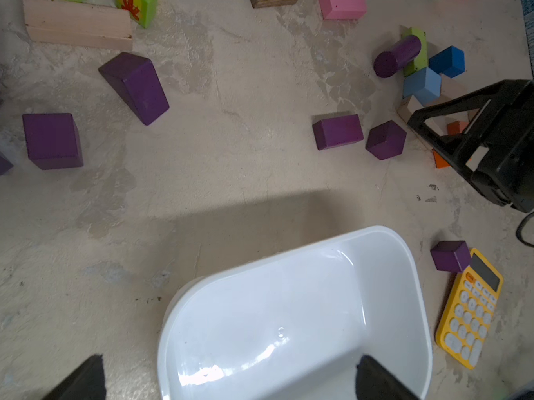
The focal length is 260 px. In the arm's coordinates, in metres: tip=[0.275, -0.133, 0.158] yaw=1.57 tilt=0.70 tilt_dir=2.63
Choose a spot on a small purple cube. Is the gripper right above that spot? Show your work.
Small purple cube: at (337, 131)
Where the gripper would land: (169, 301)
Gap right in the picture ~ 0.177 m
Gap up in the picture ~ 0.165 m
Picture right, in the arm's axes = (cos(yaw), sin(yaw)) = (cos(1.57), sin(1.57)) = (0.001, 1.000)
Picture up, in the arm's axes = (-sin(yaw), cos(yaw)) = (-1.000, 0.001)
Move = gap right * picture right + gap up * picture up = 0.177 * (0.001, 1.000) + 0.165 * (-1.000, 0.001) = (-0.165, 0.177) m
Goal = tip + move = (0.275, -0.133) + (-0.165, 0.177) = (0.110, 0.044) m
Length of the move = sqrt((-0.165)**2 + 0.177**2) = 0.242 m
Lined up (within 0.02 m)? 0.242 >= 0.02, so no
